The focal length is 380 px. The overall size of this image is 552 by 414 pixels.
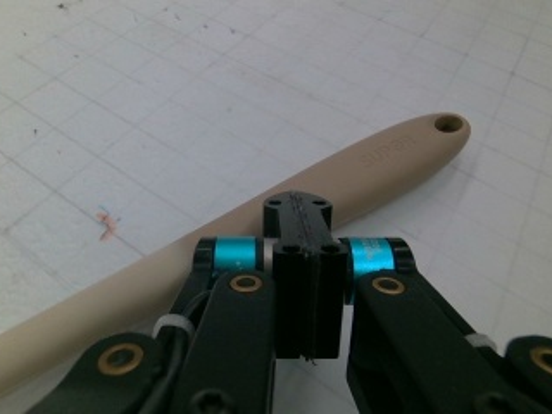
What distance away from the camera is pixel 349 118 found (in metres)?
0.16

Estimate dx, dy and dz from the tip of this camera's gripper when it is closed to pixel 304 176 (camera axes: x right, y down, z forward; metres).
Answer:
(0.005, -0.017, 0.005)

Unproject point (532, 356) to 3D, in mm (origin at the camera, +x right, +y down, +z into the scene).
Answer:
(37, 22, 55)

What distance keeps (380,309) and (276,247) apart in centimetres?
2.4

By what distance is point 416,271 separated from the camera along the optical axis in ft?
0.27

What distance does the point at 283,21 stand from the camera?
0.644 feet

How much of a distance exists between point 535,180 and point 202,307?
147 mm

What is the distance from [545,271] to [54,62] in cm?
21.2

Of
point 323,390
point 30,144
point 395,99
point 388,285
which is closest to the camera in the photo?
point 388,285

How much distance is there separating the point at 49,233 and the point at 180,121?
0.06m

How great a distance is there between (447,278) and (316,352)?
0.07m

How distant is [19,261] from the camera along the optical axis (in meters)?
0.11

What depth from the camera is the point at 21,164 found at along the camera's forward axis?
0.13m

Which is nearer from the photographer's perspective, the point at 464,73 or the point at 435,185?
the point at 435,185

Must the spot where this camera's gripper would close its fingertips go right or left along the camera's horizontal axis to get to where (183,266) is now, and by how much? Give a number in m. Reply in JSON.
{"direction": "left", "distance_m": 0.027}

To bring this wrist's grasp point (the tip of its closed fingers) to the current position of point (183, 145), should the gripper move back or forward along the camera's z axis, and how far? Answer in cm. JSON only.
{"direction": "forward", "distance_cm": 2.9}

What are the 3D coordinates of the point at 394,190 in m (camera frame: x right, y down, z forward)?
(0.038, -0.005, 0.122)

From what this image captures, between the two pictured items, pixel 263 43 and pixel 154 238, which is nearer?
pixel 154 238

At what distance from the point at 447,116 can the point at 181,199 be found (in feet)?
0.34

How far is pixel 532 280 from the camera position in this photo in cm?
12.9

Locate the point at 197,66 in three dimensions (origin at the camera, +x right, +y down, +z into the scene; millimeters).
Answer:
(-36, -65, 170)

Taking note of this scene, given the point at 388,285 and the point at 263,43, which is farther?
the point at 263,43

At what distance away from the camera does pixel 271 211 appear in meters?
0.10

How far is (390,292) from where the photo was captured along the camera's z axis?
0.227 feet

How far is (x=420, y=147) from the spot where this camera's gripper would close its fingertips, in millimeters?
56

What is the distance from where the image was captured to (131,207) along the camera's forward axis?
126 mm

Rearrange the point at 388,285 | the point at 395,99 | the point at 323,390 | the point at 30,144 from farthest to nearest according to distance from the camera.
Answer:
the point at 395,99, the point at 30,144, the point at 323,390, the point at 388,285
